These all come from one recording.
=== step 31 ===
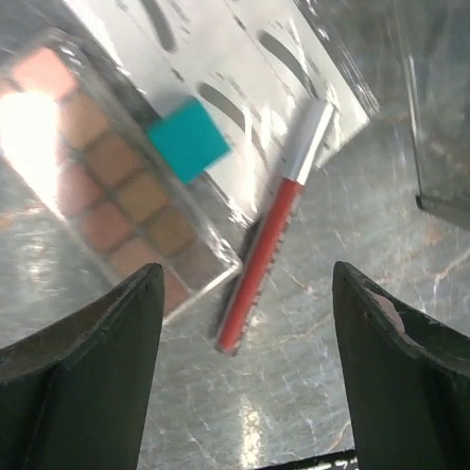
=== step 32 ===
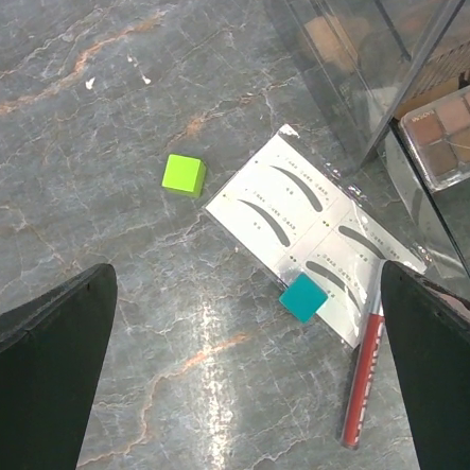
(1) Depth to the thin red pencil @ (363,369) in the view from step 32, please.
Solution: It's 31.5 cm away.
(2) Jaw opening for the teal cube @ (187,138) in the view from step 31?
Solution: 2.5 cm, roughly.
